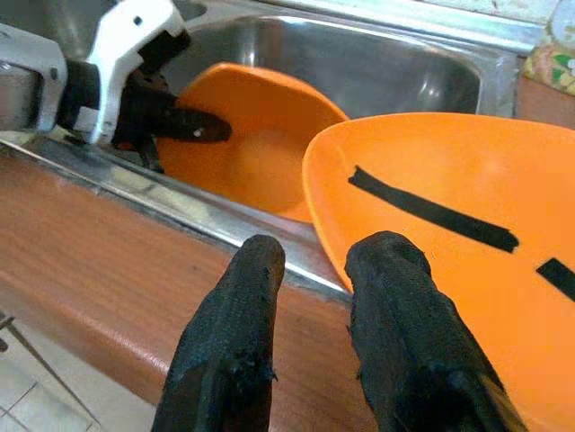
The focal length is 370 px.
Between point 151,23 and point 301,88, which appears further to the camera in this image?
point 301,88

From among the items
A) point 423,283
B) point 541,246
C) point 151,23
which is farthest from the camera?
point 151,23

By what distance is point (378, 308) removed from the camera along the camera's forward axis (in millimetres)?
74

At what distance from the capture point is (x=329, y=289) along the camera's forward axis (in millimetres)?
166

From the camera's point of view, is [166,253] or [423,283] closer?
[423,283]

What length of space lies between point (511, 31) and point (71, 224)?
520mm

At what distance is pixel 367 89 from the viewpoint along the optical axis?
1.618 ft

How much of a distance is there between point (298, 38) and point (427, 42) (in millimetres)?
171

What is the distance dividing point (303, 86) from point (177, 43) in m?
0.099

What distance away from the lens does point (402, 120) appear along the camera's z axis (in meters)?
0.243

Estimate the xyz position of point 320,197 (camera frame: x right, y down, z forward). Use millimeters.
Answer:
(16, -7, 179)

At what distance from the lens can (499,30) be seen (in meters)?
0.449

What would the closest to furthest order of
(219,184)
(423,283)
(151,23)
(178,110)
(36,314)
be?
1. (423,283)
2. (36,314)
3. (151,23)
4. (178,110)
5. (219,184)

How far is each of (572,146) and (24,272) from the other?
1.012 feet

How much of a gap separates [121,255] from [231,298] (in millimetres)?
131

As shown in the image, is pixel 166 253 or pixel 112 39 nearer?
pixel 166 253

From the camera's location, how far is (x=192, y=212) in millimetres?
199

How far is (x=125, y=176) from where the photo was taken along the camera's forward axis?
219 mm

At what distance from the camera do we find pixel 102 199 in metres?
0.208

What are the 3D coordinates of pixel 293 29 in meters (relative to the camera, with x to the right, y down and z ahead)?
(0.008, -0.254, 0.499)

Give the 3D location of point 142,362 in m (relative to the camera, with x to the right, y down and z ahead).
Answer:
(-0.058, 0.060, 0.144)

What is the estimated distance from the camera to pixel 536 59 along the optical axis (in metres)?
0.379

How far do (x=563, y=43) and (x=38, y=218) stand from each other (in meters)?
0.468
